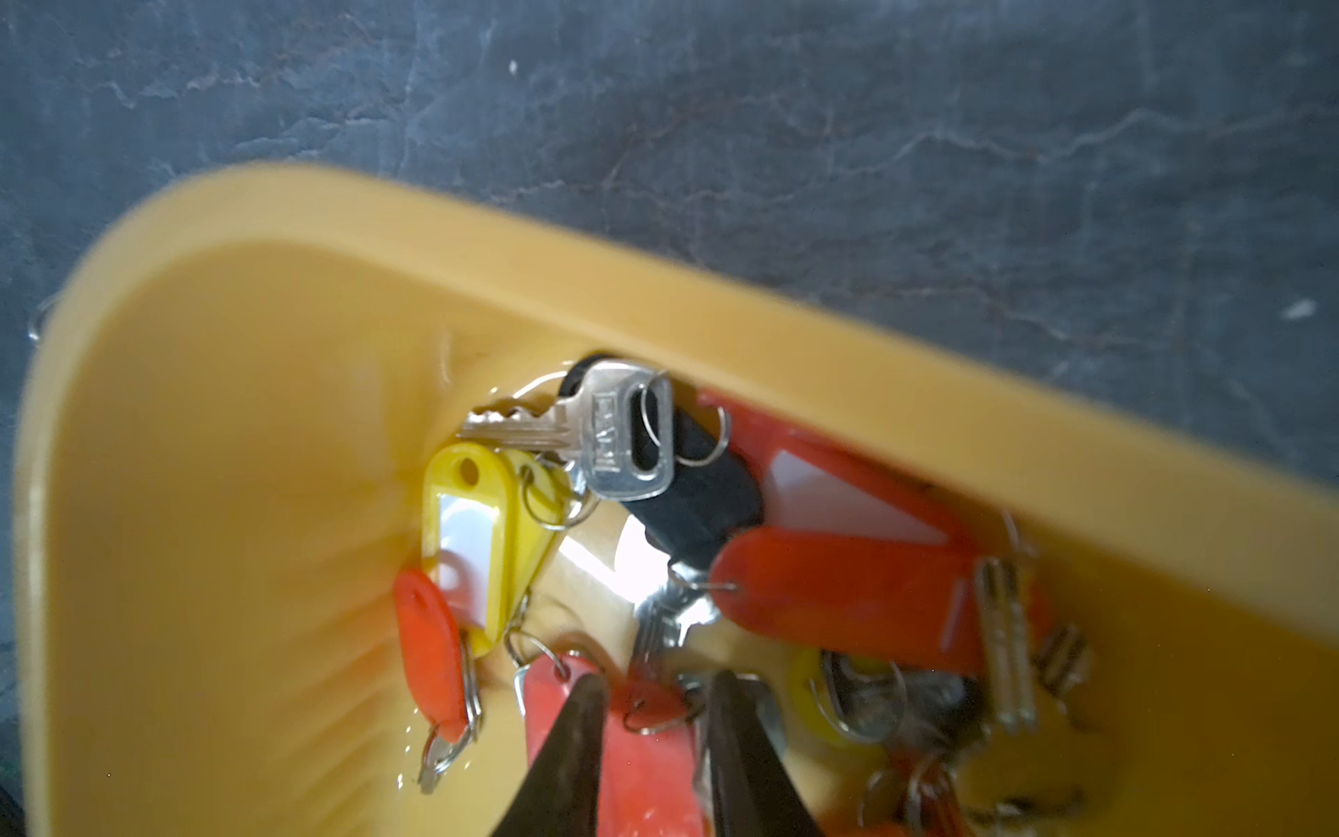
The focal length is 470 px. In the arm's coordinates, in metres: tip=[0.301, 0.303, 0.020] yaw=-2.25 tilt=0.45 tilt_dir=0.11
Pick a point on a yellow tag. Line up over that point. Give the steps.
Yellow tag: at (471, 537)
Going straight down, the gripper lands at: (667, 664)
Error right in the picture ≈ -0.044 m
Error up in the picture ≈ 0.023 m
Picture right, in the arm's axes = (cos(yaw), sin(yaw)) = (cos(-2.25), sin(-2.25)) = (-0.628, -0.778)
Picture up, in the arm's axes = (-sin(yaw), cos(yaw)) = (0.778, -0.628)
Move = error right * picture right + error up * picture up = -0.044 * (-0.628, -0.778) + 0.023 * (0.778, -0.628) = (0.046, 0.020) m
Target = tip + move = (0.301, 0.303) + (0.046, 0.020) = (0.347, 0.323) m
Length of the move = sqrt(0.046^2 + 0.020^2) = 0.050 m
Lined up to begin with (within 0.02 m)? 0.050 >= 0.02, so no
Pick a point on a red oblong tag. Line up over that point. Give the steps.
Red oblong tag: at (639, 768)
Going straight down, the gripper lands at: (667, 664)
Error right in the picture ≈ -0.004 m
Error up in the picture ≈ -0.020 m
Picture right, in the arm's axes = (cos(yaw), sin(yaw)) = (cos(-2.25), sin(-2.25)) = (-0.628, -0.778)
Picture up, in the arm's axes = (-sin(yaw), cos(yaw)) = (0.778, -0.628)
Move = error right * picture right + error up * picture up = -0.004 * (-0.628, -0.778) + (-0.020) * (0.778, -0.628) = (-0.013, 0.016) m
Target = tip + move = (0.301, 0.303) + (-0.013, 0.016) = (0.288, 0.319) m
Length of the move = sqrt((-0.013)^2 + 0.016^2) = 0.021 m
Lined up to begin with (within 0.02 m)? 0.021 >= 0.02, so no
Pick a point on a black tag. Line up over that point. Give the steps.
Black tag: at (694, 494)
Going straight down, the gripper lands at: (667, 664)
Error right in the picture ≈ 0.008 m
Error up in the picture ≈ 0.038 m
Picture right, in the arm's axes = (cos(yaw), sin(yaw)) = (cos(-2.25), sin(-2.25)) = (-0.628, -0.778)
Picture up, in the arm's axes = (-sin(yaw), cos(yaw)) = (0.778, -0.628)
Move = error right * picture right + error up * picture up = 0.008 * (-0.628, -0.778) + 0.038 * (0.778, -0.628) = (0.025, -0.030) m
Target = tip + move = (0.301, 0.303) + (0.025, -0.030) = (0.326, 0.273) m
Length of the move = sqrt(0.025^2 + (-0.030)^2) = 0.039 m
Lined up to begin with (within 0.02 m)? 0.039 >= 0.02, so no
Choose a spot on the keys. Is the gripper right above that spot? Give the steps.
Keys: at (628, 448)
Going straight down, the gripper lands at: (667, 664)
Error right in the picture ≈ -0.006 m
Error up in the picture ≈ 0.045 m
Picture right, in the arm's axes = (cos(yaw), sin(yaw)) = (cos(-2.25), sin(-2.25)) = (-0.628, -0.778)
Picture up, in the arm's axes = (-sin(yaw), cos(yaw)) = (0.778, -0.628)
Move = error right * picture right + error up * picture up = -0.006 * (-0.628, -0.778) + 0.045 * (0.778, -0.628) = (0.039, -0.024) m
Target = tip + move = (0.301, 0.303) + (0.039, -0.024) = (0.340, 0.279) m
Length of the move = sqrt(0.039^2 + (-0.024)^2) = 0.046 m
Lined up (within 0.02 m)? 0.046 >= 0.02, so no
